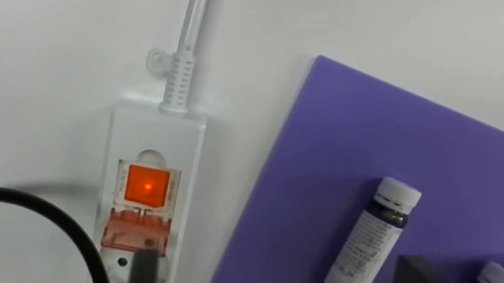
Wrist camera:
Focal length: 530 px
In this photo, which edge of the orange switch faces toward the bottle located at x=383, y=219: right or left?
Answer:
Right.
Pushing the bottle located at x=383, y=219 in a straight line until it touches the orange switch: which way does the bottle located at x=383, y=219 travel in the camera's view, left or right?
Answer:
Left.
